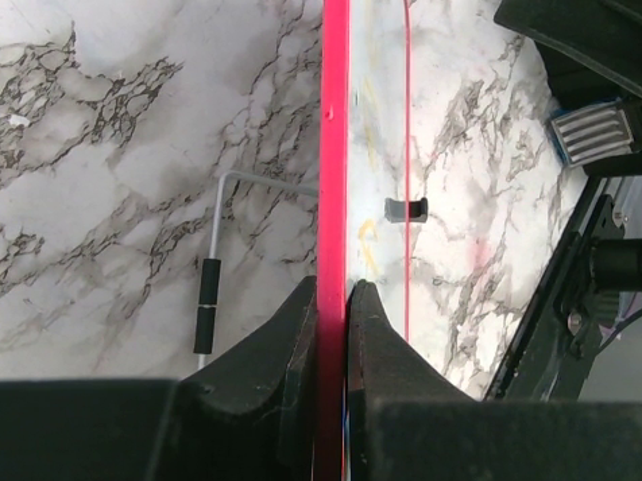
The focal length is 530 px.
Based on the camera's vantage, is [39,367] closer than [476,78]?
Yes

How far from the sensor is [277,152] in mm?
346

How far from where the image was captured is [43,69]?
0.262m

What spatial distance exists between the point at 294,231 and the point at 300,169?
42mm

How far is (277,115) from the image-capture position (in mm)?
347

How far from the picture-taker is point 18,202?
0.835ft

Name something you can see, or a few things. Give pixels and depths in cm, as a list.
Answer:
- black sleeve (205, 305): 30.6 cm

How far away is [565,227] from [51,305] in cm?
53.2

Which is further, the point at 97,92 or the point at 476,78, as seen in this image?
the point at 476,78

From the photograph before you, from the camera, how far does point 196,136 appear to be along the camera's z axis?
1.019 feet

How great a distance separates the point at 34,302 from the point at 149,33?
0.154m

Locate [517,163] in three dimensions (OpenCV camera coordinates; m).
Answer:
(0.202, -0.079, 0.530)

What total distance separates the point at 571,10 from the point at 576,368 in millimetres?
503

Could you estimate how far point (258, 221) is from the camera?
335 millimetres

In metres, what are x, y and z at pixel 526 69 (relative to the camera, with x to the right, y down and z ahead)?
(0.221, -0.184, 0.549)

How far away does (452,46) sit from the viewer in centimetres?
46.7

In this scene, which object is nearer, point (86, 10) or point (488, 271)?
point (86, 10)

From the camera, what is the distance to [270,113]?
343mm
